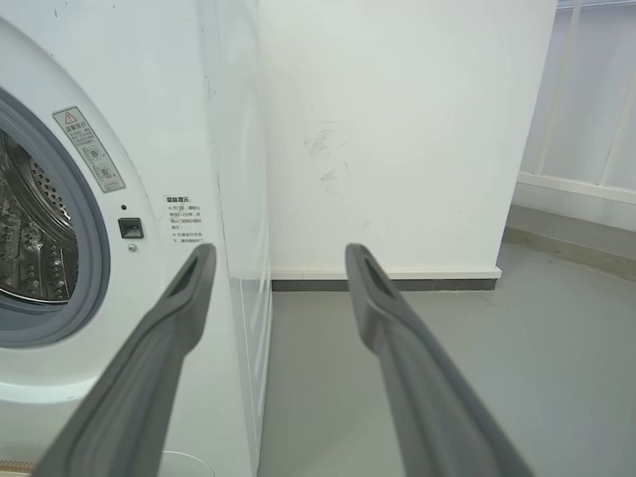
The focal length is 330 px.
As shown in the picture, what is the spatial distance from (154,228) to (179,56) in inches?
6.43

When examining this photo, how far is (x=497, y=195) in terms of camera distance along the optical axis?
0.952m

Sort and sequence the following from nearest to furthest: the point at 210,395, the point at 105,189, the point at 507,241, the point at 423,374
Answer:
the point at 423,374, the point at 105,189, the point at 210,395, the point at 507,241

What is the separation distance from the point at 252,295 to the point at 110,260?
8.58 inches

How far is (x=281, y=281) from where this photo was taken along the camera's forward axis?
1.046 metres

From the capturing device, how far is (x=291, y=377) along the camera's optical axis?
0.745 m

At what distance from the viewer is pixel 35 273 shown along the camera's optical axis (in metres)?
0.601

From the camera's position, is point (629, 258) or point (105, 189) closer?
point (105, 189)

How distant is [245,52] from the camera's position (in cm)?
43.8

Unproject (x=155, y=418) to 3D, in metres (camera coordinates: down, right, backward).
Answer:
(0.036, -0.033, -0.062)

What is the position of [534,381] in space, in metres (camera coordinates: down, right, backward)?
(0.307, 0.464, -0.750)

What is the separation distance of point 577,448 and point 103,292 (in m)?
0.808

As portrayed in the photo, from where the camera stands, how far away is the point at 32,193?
676 mm

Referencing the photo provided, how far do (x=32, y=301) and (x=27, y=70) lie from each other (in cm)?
36.7

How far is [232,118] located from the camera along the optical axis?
34.9 cm

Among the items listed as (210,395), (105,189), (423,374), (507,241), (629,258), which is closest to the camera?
(423,374)

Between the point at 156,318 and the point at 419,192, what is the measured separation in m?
0.931

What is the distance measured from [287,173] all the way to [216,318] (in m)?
0.622

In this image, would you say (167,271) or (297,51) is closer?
(167,271)

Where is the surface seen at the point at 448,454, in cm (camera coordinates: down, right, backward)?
(3.9, 2.3, -6.1)

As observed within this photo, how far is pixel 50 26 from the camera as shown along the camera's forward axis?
8.66 inches

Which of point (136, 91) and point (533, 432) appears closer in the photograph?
point (136, 91)

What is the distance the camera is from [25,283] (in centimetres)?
57.2
